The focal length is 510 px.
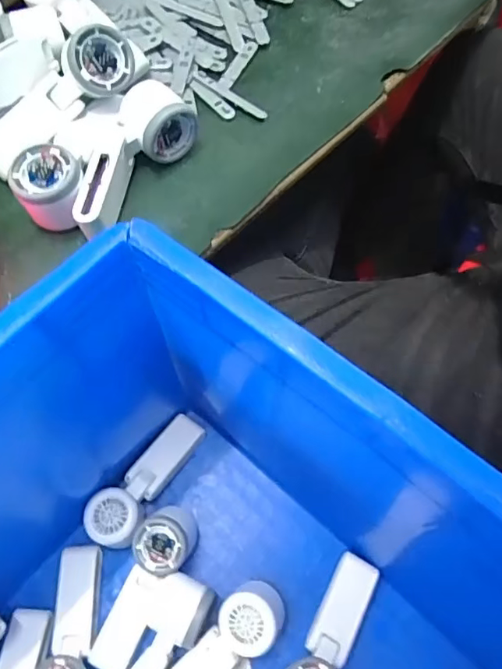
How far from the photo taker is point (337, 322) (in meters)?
0.481

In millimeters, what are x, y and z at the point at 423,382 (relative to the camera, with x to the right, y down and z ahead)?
(156, 43, 461)

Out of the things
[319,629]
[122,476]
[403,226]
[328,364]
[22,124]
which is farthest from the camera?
[403,226]

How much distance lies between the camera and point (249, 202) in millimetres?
476

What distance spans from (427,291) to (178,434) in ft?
1.085

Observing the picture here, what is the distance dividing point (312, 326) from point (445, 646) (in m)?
0.357

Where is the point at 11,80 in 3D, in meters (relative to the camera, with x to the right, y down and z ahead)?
(-0.219, -0.232, 0.453)

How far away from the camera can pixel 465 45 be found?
2.287 ft

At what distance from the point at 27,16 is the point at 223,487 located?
0.549 metres

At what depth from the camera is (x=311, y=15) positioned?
1.954ft

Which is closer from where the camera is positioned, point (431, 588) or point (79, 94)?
point (79, 94)

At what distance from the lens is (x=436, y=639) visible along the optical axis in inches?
21.00

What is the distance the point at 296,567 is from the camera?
1.883 feet

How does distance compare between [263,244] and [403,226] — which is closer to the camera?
[263,244]

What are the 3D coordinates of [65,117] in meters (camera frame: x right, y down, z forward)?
(-0.173, -0.202, 0.463)

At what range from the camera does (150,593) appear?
21.27 inches

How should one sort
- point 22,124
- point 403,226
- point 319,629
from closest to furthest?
1. point 22,124
2. point 319,629
3. point 403,226

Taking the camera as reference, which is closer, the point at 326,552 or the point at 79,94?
the point at 79,94

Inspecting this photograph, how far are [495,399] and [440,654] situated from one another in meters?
0.281

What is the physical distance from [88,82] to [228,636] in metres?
0.540

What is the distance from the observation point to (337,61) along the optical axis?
0.559m

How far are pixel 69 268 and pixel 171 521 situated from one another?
32.5 centimetres

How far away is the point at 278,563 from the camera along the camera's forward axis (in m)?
0.577
